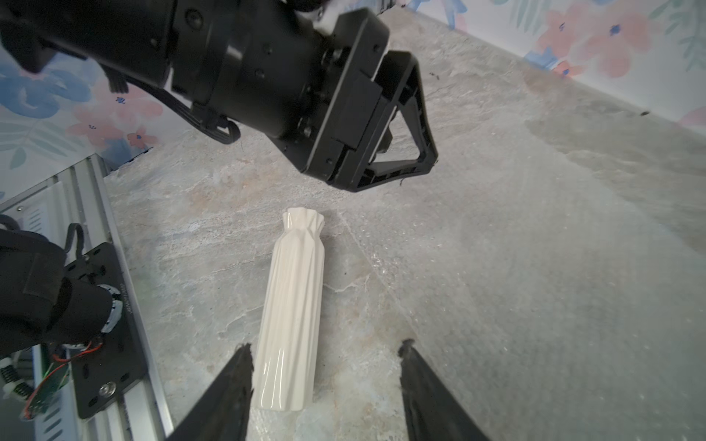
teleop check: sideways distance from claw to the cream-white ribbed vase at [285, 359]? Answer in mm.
51 to the left
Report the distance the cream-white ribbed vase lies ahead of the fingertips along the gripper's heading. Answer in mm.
90
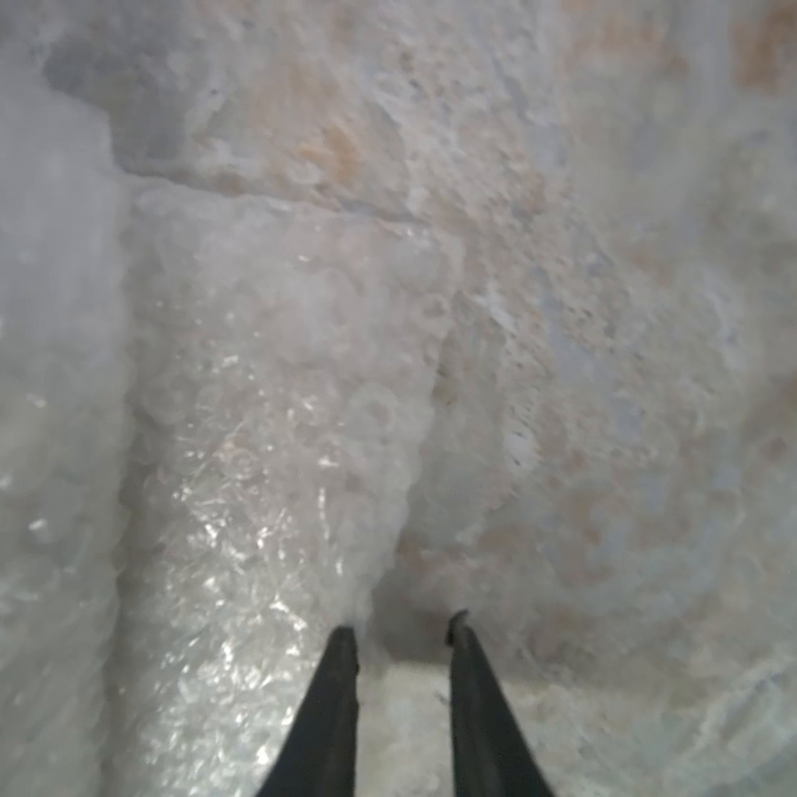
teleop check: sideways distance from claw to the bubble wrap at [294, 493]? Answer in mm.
30 to the left
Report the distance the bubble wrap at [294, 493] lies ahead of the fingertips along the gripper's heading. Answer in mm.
17
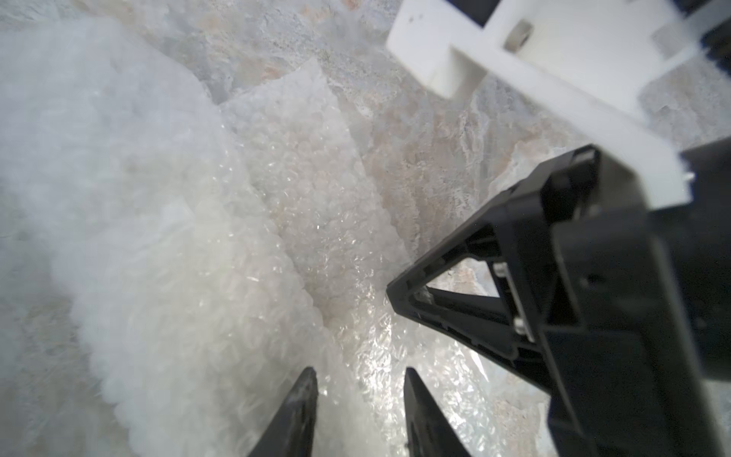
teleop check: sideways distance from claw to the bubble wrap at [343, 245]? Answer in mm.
10 to the left
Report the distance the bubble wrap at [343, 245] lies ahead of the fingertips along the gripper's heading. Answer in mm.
72
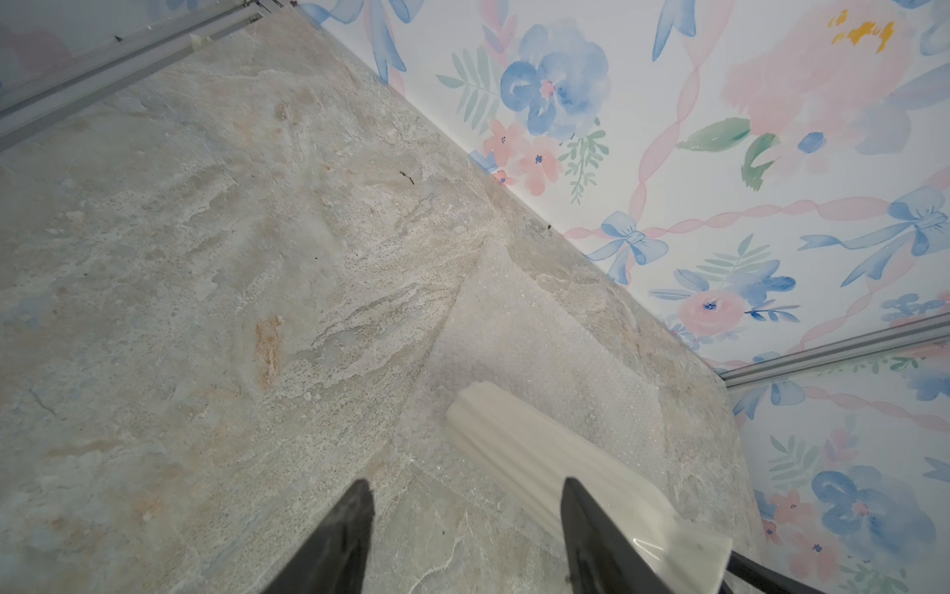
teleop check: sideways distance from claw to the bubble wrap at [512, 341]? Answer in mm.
59 to the right
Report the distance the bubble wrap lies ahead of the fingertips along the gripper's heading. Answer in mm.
303
